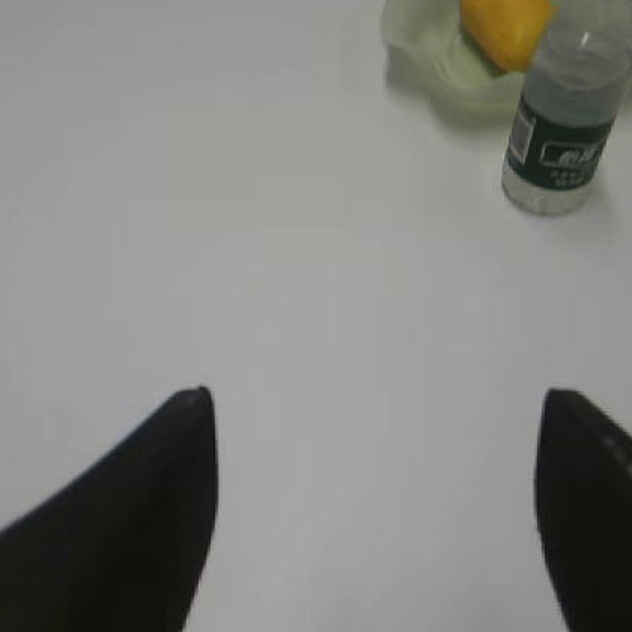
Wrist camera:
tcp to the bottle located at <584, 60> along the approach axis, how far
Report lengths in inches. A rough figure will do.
13 inches or so.
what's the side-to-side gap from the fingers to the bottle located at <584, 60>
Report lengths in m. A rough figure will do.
Best guess: 0.12 metres right.
